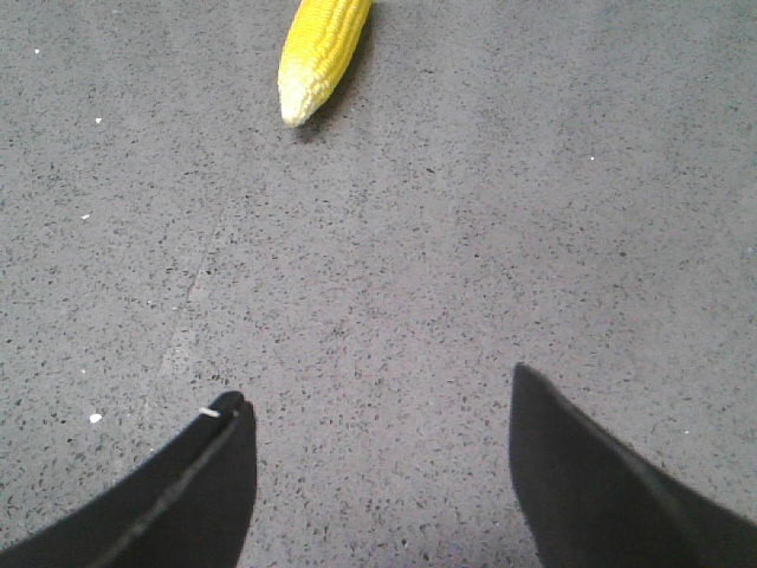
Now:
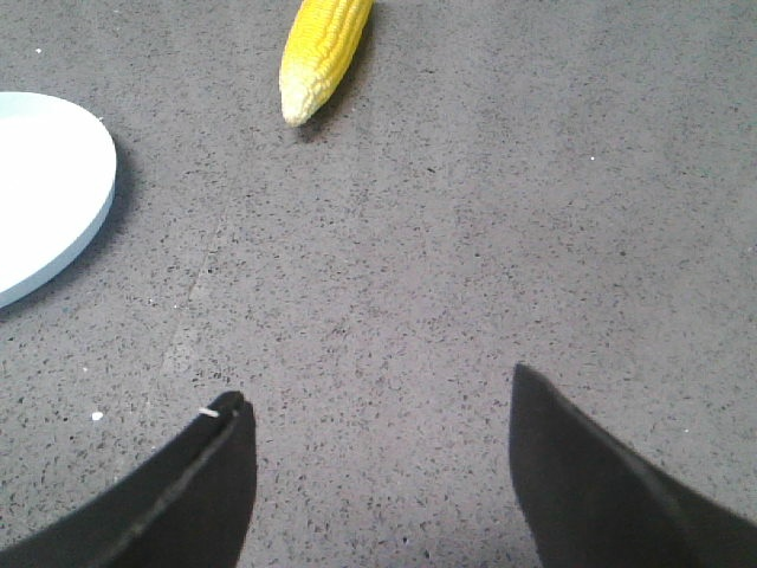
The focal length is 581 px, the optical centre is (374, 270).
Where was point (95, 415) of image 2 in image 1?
[93, 418]
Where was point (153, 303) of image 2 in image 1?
[151, 304]
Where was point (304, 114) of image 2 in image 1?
[303, 114]
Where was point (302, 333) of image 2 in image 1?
[301, 334]
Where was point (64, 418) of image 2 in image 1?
[62, 420]
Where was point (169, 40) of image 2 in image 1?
[168, 41]
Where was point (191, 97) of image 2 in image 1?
[189, 98]
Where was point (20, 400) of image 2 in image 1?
[18, 402]
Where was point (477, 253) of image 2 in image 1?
[476, 254]
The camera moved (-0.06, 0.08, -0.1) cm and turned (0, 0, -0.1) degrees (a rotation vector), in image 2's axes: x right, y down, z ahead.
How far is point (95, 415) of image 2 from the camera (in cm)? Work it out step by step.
Same point in image 1: (93, 418)
Lens distortion: small
Corrected for the turn = (93, 418) rotated by (0, 0, 0.1) degrees = (93, 418)
Parallax in y = 418 - 415 = 3 px, too small to triangulate
Depth by eye ≈ 27.3 cm
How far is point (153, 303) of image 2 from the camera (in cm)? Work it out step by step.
Same point in image 1: (151, 304)
Lens distortion: small
Corrected for the turn = (151, 304) rotated by (0, 0, 0.1) degrees = (151, 304)
Parallax in x = 151 - 153 = -2 px, too small to triangulate
Depth by eye ≈ 31.1 cm
